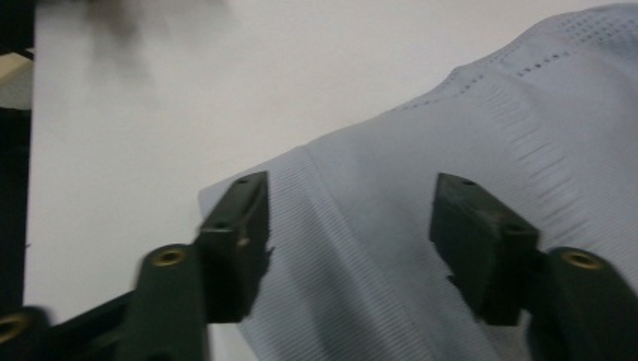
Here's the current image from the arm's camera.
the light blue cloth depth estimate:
6.5 inches
